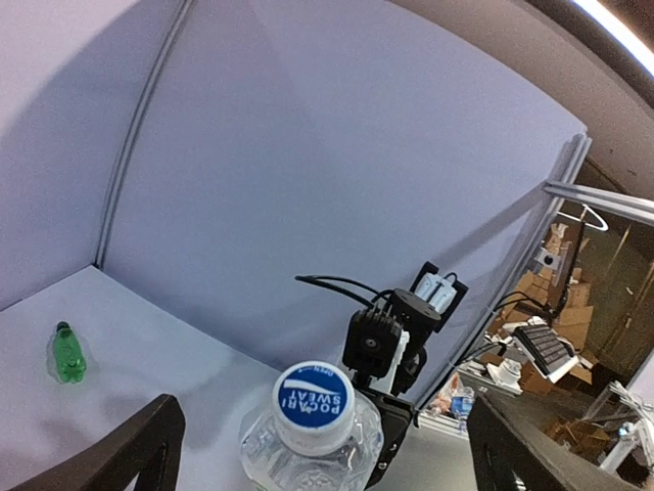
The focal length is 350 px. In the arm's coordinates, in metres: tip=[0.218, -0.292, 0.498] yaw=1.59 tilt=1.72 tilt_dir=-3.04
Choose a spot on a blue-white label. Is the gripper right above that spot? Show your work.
Blue-white label: pixel (312, 396)
Where the gripper would land: below the image
Gap right in the image ≈ -0.001 m
Gap up in the image ≈ 0.019 m
Image right, in the arm's axes = (cos(yaw), sin(yaw)) = (cos(1.59), sin(1.59)) = (-0.019, 1.000)
Image up, in the arm's axes = (-sin(yaw), cos(yaw)) = (-1.000, -0.019)
Move = gap right * image right + gap up * image up = -0.001 * (-0.019, 1.000) + 0.019 * (-1.000, -0.019) = (-0.019, -0.001) m
Target = tip + move = (0.218, -0.292) + (-0.019, -0.001) = (0.199, -0.293) m
Distance to move = sqrt((-0.019)^2 + (-0.001)^2) = 0.019 m
Lined up (within 0.02 m)? 0.019 < 0.02, so yes
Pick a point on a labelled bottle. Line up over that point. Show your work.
Labelled bottle: pixel (317, 439)
Where the gripper would land: below the image
Gap right in the image ≈ 0.007 m
Gap up in the image ≈ 0.011 m
Image right, in the arm's axes = (cos(yaw), sin(yaw)) = (cos(1.59), sin(1.59)) = (-0.019, 1.000)
Image up, in the arm's axes = (-sin(yaw), cos(yaw)) = (-1.000, -0.019)
Move = gap right * image right + gap up * image up = 0.007 * (-0.019, 1.000) + 0.011 * (-1.000, -0.019) = (-0.011, 0.007) m
Target = tip + move = (0.218, -0.292) + (-0.011, 0.007) = (0.207, -0.285) m
Distance to move = sqrt((-0.011)^2 + 0.007^2) = 0.013 m
Lined up before the move (within 0.02 m)? 0.013 < 0.02, so yes
